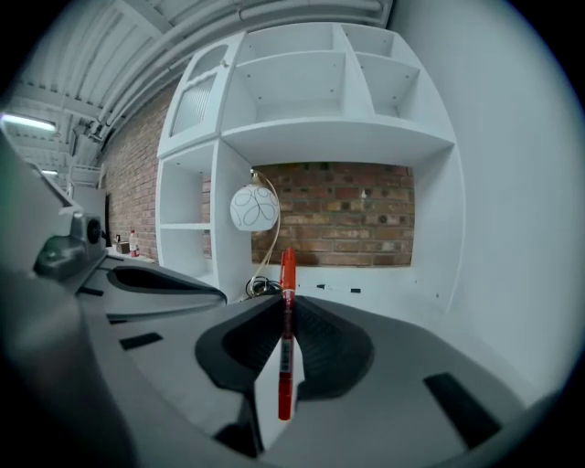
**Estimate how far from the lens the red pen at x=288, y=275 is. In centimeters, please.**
13.1

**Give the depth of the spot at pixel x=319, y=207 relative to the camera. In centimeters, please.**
58.6

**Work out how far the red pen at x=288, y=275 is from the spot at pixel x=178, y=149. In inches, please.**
20.6

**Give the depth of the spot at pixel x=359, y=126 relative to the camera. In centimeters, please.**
27.4

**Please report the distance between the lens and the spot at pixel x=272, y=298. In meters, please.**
0.104

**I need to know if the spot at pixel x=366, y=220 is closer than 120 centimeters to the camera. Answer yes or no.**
Yes.

